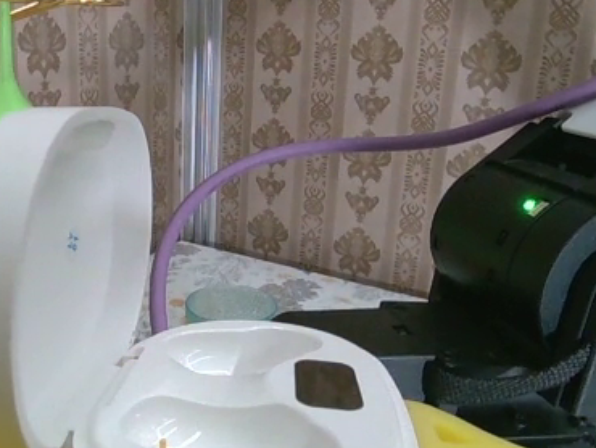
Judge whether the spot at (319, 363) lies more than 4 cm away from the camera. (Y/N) Y
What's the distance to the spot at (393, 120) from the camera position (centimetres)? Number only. 82.9
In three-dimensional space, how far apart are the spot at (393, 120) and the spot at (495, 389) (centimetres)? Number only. 64.4
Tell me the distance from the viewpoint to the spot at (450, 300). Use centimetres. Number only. 26.3
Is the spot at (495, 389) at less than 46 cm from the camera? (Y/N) Y
